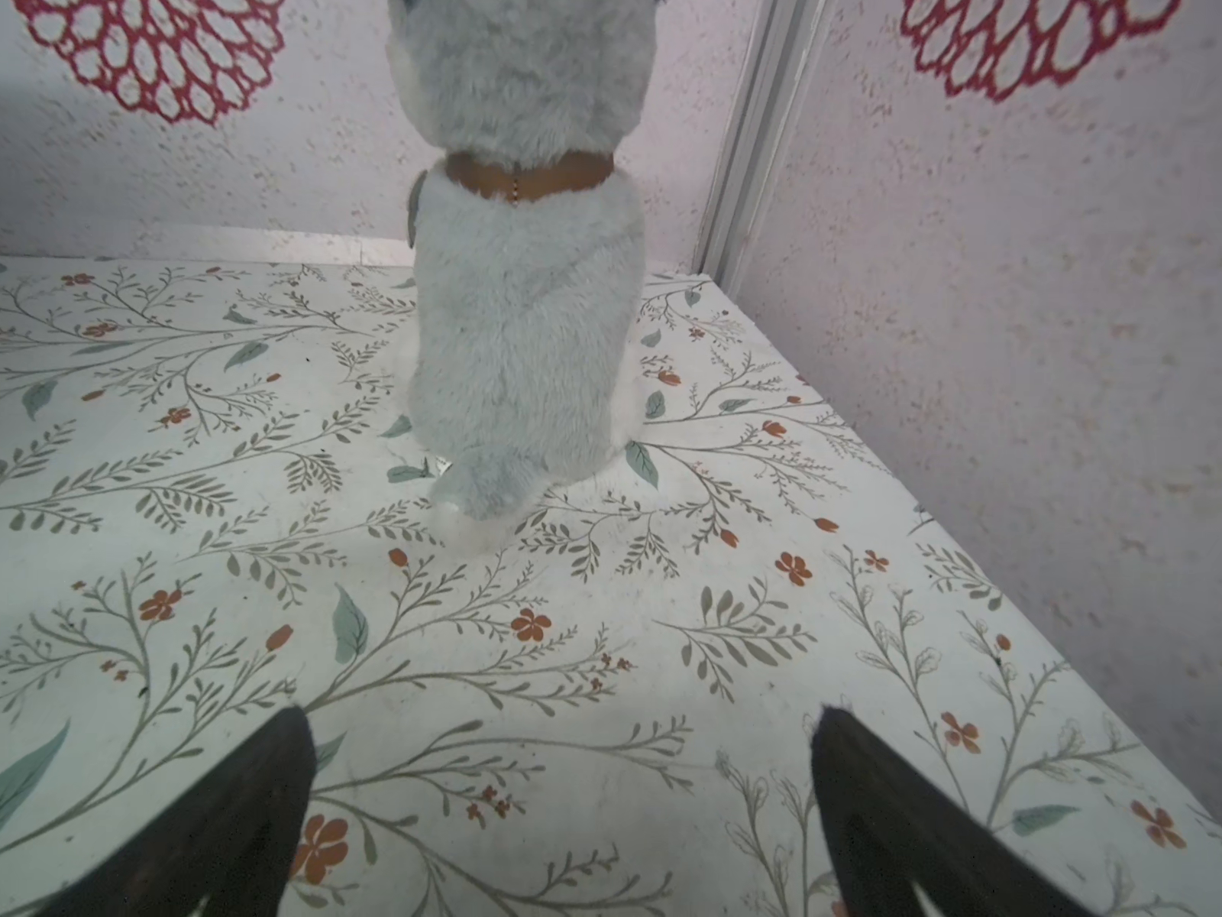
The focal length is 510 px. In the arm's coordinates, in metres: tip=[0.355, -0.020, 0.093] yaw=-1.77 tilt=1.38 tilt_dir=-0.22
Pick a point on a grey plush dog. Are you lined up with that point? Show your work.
Grey plush dog: at (527, 333)
Going straight down, the gripper lands at: (541, 886)
Offset right in the picture: about -0.017 m
Offset up in the picture: about 0.150 m
Picture right, in the arm's axes = (cos(yaw), sin(yaw)) = (cos(-1.77), sin(-1.77)) = (-0.198, -0.980)
Picture up, in the arm's axes = (-sin(yaw), cos(yaw)) = (0.980, -0.198)
Move = offset right * picture right + offset up * picture up = -0.017 * (-0.198, -0.980) + 0.150 * (0.980, -0.198) = (0.150, -0.013) m
New position = tip + move = (0.355, -0.020) + (0.150, -0.013) = (0.505, -0.033) m
Distance to move = sqrt(0.150^2 + (-0.013)^2) = 0.151 m
Lined up (within 0.02 m)? 0.151 >= 0.02, so no
